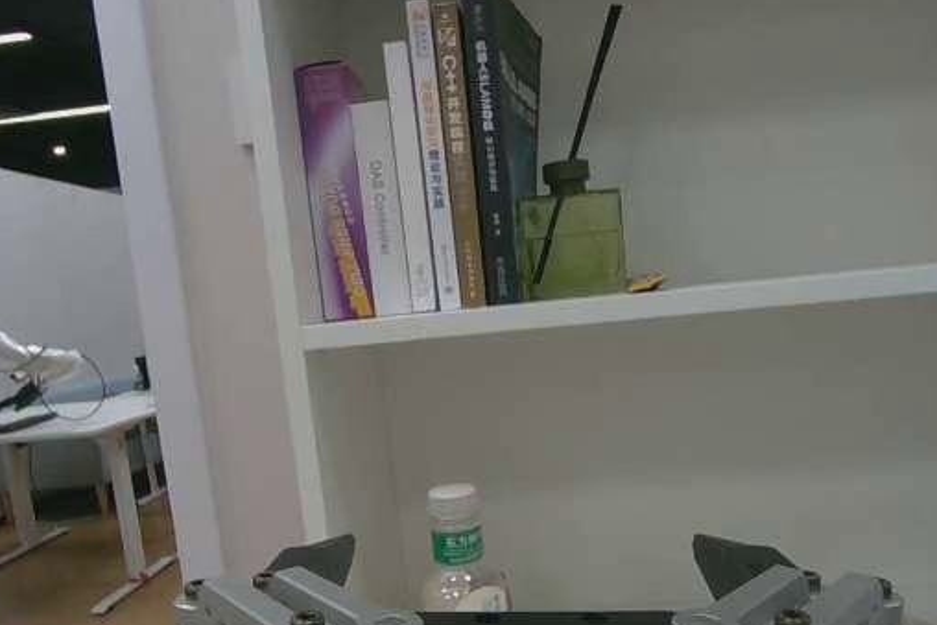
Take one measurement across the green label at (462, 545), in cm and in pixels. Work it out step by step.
True size ≈ 3.8 cm
Edges: (434, 548), (482, 544)
Size in pixels = √((482 − 434)² + (548 − 544)²) = 48 px
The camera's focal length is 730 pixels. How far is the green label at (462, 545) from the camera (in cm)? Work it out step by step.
Depth = focal length × true size ÷ size in pixels = 730 × 3.8 ÷ 48 = 57.8 cm
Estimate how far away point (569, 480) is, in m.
0.786
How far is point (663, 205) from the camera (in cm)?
74.0
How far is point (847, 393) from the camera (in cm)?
75.0
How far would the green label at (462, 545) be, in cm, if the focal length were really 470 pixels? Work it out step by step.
Depth = focal length × true size ÷ size in pixels = 470 × 3.8 ÷ 48 = 37.2 cm
